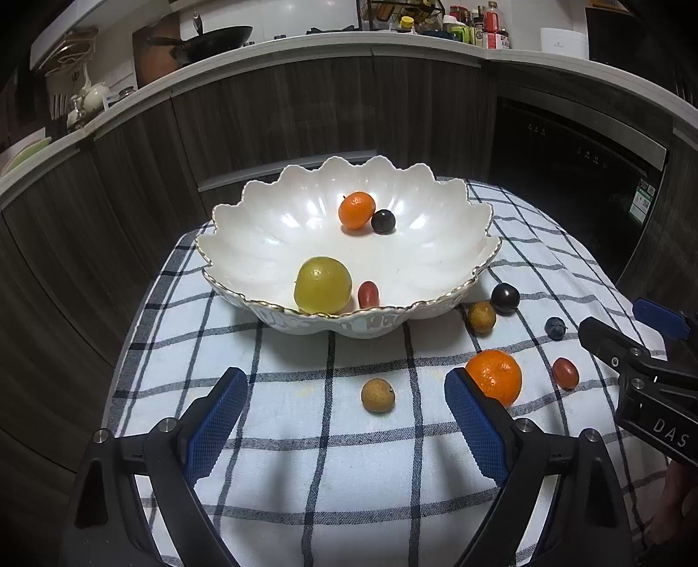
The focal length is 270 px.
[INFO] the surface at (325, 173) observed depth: 0.339 m
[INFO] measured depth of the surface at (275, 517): 0.119 m
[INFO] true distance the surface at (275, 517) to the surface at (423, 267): 0.248 m
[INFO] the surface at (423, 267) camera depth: 0.259 m
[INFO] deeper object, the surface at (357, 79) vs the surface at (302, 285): the surface at (357, 79)
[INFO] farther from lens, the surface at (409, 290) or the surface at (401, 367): the surface at (409, 290)
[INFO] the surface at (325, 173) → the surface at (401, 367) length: 0.273 m
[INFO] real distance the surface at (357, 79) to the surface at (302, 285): 0.709 m
